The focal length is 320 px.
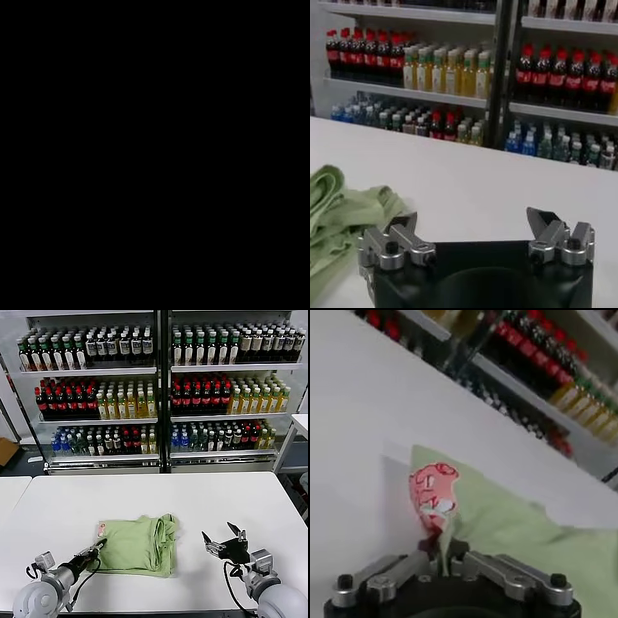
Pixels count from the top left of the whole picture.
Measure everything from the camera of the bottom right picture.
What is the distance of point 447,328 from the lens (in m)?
1.119

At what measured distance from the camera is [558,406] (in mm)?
1382

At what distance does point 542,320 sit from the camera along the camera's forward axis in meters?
1.186

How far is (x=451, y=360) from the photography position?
1.153m

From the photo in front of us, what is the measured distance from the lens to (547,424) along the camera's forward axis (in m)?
1.543

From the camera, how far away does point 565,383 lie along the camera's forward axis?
4.366 feet

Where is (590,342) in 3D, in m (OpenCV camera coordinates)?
(0.502, -0.488, 1.357)

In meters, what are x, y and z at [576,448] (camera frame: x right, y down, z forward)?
(0.559, -0.080, 1.692)

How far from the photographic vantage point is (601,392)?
1.444m

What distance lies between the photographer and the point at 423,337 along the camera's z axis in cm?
123.1
